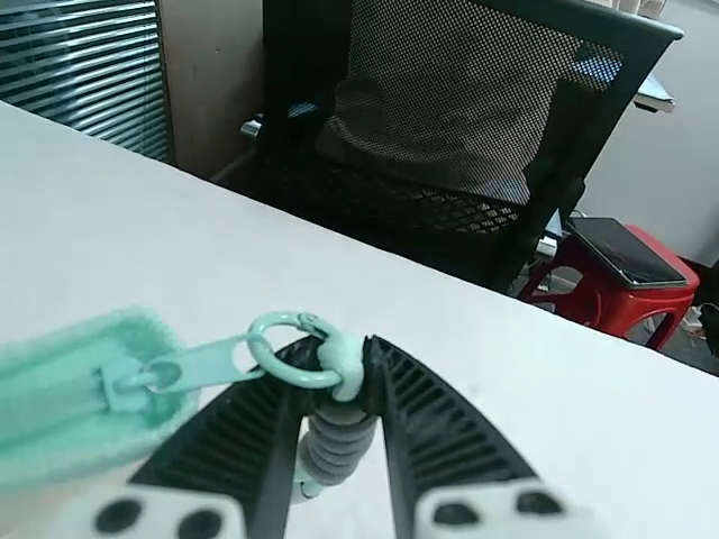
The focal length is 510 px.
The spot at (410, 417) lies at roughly 10 centimeters from the camera.
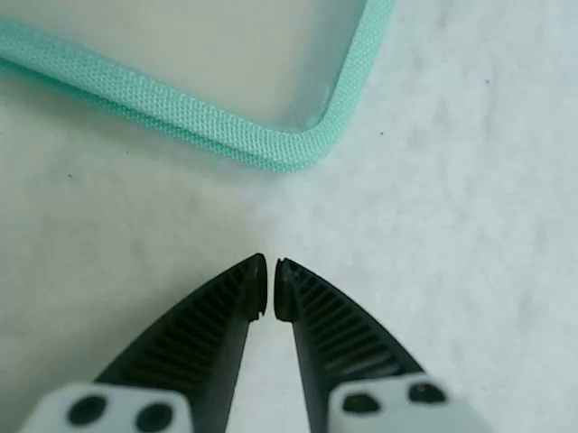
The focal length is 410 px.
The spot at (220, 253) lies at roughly 16 centimeters from the camera.
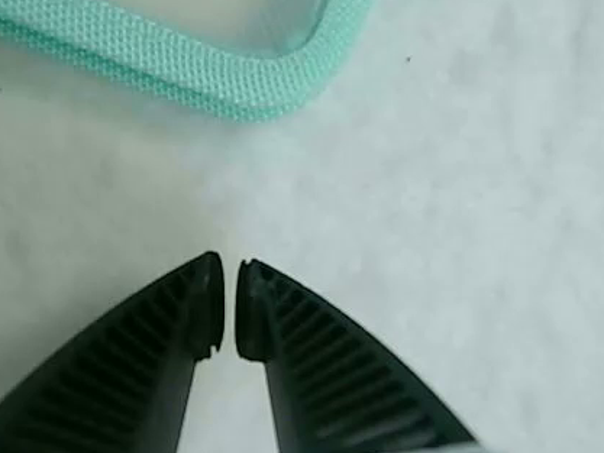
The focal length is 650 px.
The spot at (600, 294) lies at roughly 20 centimeters from the camera.
